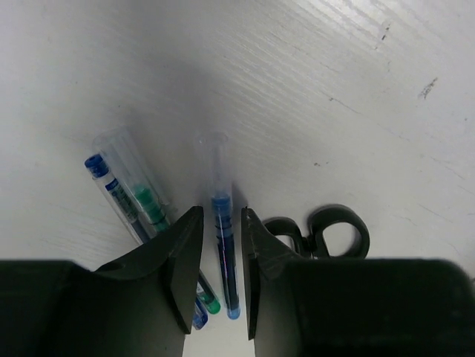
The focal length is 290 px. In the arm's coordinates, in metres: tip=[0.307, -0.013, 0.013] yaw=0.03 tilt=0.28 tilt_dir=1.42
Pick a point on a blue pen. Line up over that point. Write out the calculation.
Blue pen: at (213, 144)
Spot straight below the gripper: (221, 214)
Error right in the image ~ -0.002 m
Error up in the image ~ 0.038 m
Image right, in the arm's axes = (cos(yaw), sin(yaw)) = (cos(0.03), sin(0.03)) = (1.000, 0.030)
Image up, in the arm's axes = (-sin(yaw), cos(yaw)) = (-0.030, 1.000)
Move = error right * image right + error up * image up = -0.002 * (1.000, 0.030) + 0.038 * (-0.030, 1.000) = (-0.003, 0.038) m
Goal = tip + move = (0.307, -0.013) + (-0.003, 0.038) = (0.304, 0.025) m
Length of the move = sqrt((-0.003)**2 + 0.038**2) = 0.038 m
Lined up already (within 0.02 m)? 0.038 >= 0.02, so no
